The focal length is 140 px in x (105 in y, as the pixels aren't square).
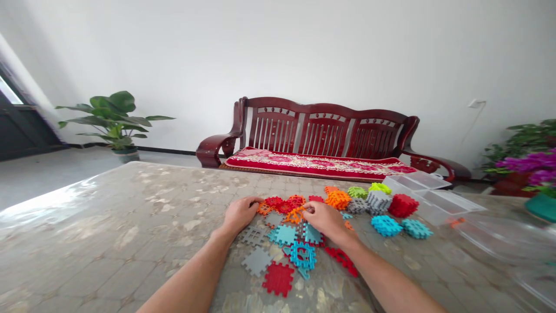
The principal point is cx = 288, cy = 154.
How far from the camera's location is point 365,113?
1.32 meters

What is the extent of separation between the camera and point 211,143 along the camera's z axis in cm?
86.8

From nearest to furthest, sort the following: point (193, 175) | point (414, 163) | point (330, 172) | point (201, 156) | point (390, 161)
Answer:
1. point (193, 175)
2. point (201, 156)
3. point (330, 172)
4. point (414, 163)
5. point (390, 161)

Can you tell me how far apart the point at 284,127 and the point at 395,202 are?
1122 mm

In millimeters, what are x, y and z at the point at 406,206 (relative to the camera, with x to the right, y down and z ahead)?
(364, 215, 423)

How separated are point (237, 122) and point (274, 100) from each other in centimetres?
43.0

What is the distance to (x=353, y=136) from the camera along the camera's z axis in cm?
136.1

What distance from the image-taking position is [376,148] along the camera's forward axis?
1414 mm

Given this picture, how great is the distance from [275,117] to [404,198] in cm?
119.6

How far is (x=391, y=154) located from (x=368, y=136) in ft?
1.16

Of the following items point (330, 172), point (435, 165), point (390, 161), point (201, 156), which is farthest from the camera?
point (390, 161)

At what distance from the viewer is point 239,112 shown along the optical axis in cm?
123.3

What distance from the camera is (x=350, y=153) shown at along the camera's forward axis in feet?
4.63

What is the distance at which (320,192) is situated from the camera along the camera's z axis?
53.9 cm

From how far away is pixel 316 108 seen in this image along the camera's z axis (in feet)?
4.18

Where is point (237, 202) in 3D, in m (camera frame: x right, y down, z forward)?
(-0.140, 0.173, 0.371)

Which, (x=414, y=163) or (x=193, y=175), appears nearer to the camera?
(x=193, y=175)

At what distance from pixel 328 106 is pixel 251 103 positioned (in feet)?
2.35

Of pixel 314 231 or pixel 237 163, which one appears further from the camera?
pixel 237 163

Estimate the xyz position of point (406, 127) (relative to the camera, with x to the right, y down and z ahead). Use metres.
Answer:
(1.139, -0.350, 1.316)

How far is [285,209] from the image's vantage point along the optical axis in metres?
0.42

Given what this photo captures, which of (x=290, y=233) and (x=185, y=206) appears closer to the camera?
(x=290, y=233)

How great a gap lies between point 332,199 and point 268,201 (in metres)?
0.21
